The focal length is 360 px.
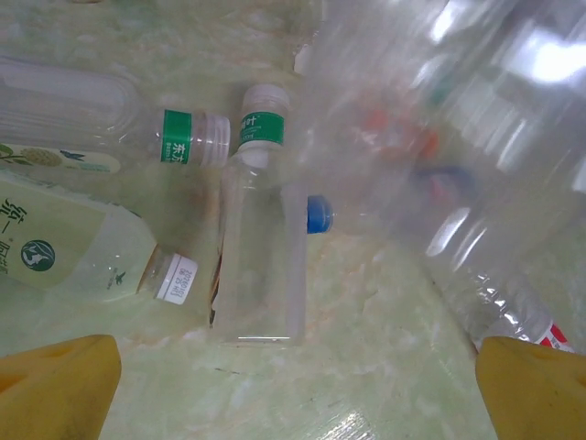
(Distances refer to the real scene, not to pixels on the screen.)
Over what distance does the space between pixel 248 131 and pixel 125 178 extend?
3.94 inches

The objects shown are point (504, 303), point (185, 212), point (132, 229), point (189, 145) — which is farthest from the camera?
point (504, 303)

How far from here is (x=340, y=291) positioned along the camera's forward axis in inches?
12.28

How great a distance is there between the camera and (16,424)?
0.06 m

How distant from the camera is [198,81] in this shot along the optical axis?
1.056 feet

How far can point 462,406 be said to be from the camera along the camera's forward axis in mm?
322

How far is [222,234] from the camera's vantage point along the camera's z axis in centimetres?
24.1

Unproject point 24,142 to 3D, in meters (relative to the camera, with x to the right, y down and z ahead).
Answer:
(-0.162, -0.046, 0.215)

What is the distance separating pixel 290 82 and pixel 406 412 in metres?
0.32

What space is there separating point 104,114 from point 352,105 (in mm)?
243

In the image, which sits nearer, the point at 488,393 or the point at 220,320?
the point at 488,393

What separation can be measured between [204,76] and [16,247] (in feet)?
0.69

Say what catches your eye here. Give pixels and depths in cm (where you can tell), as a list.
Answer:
- square clear bottle [260, 266]
- pale yellow bottle [65, 247]: 19.1 cm
- green-labelled bottle [92, 120]: 22.6 cm

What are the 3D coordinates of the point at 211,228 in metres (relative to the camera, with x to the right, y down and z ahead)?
(-0.065, 0.007, 0.286)

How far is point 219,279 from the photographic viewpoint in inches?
8.69

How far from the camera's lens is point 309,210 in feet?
0.89

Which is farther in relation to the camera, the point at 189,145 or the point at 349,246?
the point at 349,246

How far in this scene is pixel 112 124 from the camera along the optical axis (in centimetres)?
23.2
